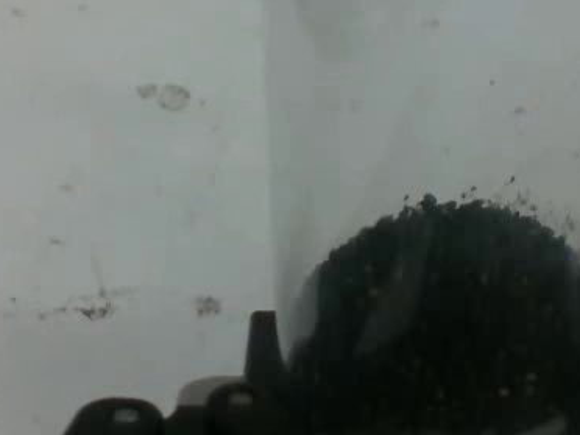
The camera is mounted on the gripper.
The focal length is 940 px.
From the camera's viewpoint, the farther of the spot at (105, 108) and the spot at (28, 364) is the spot at (105, 108).
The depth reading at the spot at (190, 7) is 38.0 cm.
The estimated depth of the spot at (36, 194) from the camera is 32.3 cm.
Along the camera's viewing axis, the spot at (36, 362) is 28.3 cm out.
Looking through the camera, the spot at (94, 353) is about 28.5 cm away.
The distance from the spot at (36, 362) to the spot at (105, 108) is 10.6 cm.
